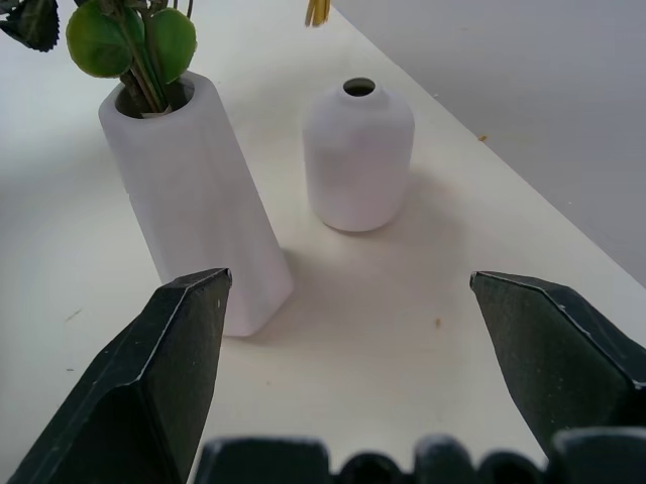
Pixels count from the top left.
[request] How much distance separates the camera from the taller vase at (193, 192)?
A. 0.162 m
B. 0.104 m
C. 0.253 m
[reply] A
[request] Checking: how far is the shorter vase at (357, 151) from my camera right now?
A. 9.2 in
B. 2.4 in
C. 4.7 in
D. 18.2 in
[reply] A
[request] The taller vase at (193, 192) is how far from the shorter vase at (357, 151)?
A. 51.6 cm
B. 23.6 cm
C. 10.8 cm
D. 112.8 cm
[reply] C
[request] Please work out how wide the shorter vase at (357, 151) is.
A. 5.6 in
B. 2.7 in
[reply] B
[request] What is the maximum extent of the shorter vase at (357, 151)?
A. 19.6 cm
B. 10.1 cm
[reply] B
